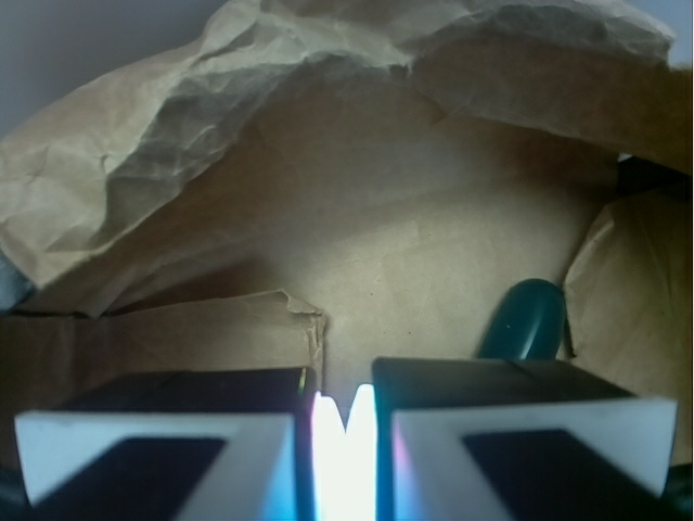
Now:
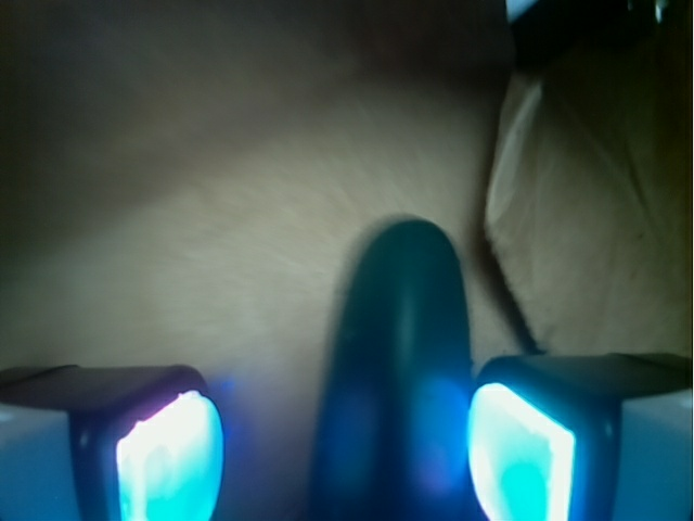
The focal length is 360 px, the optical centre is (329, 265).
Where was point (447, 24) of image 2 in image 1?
[579, 154]
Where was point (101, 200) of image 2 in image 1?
[365, 214]
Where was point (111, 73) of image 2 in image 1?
[394, 158]
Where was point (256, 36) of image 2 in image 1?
[468, 149]
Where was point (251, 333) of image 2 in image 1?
[423, 301]
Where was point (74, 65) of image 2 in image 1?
[380, 152]
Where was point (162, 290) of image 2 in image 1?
[384, 267]
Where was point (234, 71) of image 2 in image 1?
[450, 164]
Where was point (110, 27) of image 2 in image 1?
[403, 139]
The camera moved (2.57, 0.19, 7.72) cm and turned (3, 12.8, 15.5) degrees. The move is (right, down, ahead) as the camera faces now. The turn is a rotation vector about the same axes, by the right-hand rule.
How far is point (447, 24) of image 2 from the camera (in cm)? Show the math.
Match in image 1: (579, 154)
Lens distortion: too large to triangulate
Depth by eye ≈ 9.0 cm
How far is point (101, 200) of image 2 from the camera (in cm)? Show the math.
Match in image 1: (365, 214)
Lens distortion: too large to triangulate
Depth by eye ≈ 7.5 cm
